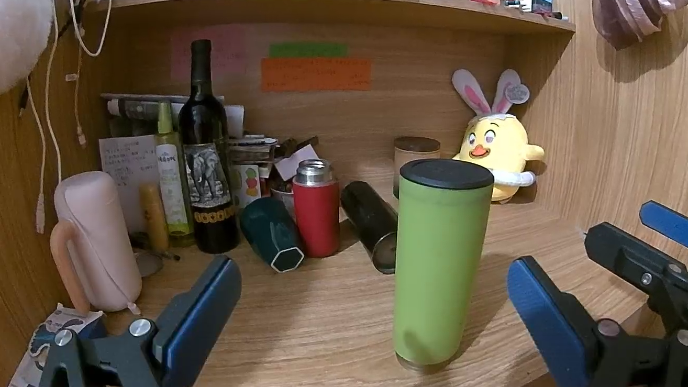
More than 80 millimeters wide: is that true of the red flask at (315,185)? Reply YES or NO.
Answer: NO
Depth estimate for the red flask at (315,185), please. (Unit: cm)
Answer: 39.7 centimeters
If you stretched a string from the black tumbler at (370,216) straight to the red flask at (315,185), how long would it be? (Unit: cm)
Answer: 9.0 centimeters
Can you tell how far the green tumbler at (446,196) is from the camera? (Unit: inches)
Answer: 7.5 inches
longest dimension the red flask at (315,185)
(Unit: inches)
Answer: 5.2 inches
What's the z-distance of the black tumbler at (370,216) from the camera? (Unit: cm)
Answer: 43.8 centimeters
